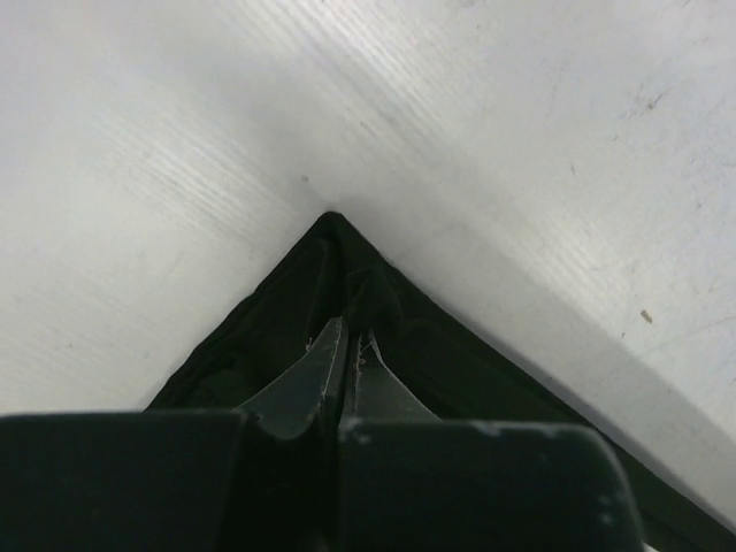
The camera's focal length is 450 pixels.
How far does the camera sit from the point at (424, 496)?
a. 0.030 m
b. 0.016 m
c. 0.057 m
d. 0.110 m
a
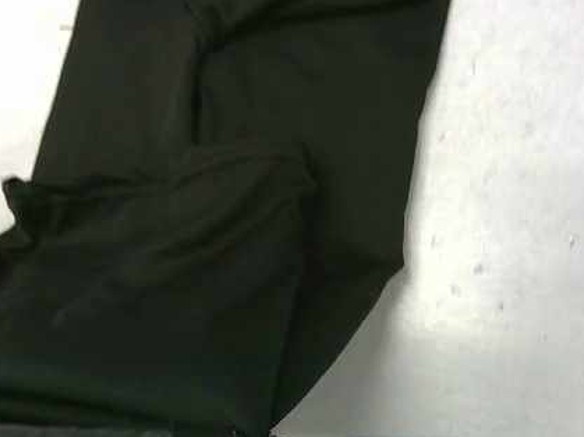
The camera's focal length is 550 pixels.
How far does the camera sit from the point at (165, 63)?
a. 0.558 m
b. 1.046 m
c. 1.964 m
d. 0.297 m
d
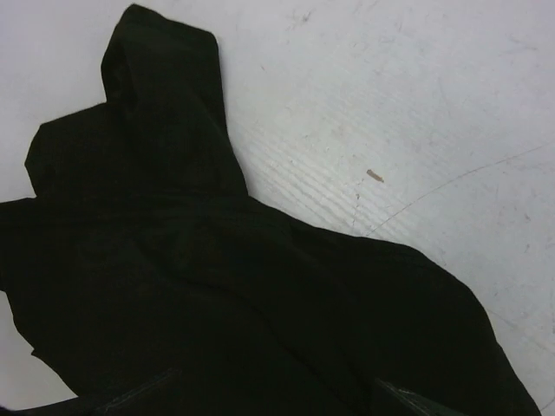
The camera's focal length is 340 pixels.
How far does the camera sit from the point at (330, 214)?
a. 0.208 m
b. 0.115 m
a
